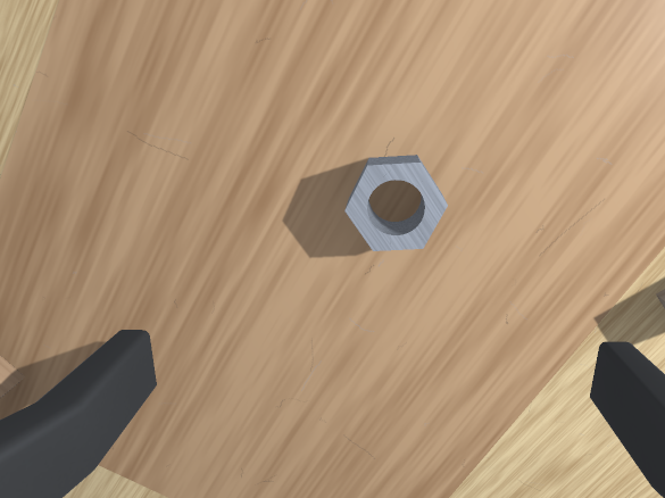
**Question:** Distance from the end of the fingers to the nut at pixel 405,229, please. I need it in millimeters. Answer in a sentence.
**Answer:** Measured from the fingertips, the nut at pixel 405,229 is 104 millimeters away.

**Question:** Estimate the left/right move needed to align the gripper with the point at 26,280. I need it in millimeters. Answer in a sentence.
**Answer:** The left/right displacement of the point at 26,280 relative to the tool tip is 181 millimeters left.

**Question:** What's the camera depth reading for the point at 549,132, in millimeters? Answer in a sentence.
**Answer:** Judging by eye, the point at 549,132 is 204 millimeters from the camera.

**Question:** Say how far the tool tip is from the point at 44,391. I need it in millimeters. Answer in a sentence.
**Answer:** The gap between the jaw tips and the point at 44,391 is about 244 millimeters.

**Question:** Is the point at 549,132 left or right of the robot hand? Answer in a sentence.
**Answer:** The point at 549,132 is positioned to the gripper's right.

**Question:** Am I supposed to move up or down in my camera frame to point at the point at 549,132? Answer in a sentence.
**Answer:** To be aimed dead at the point at 549,132, I should move in my camera view up.

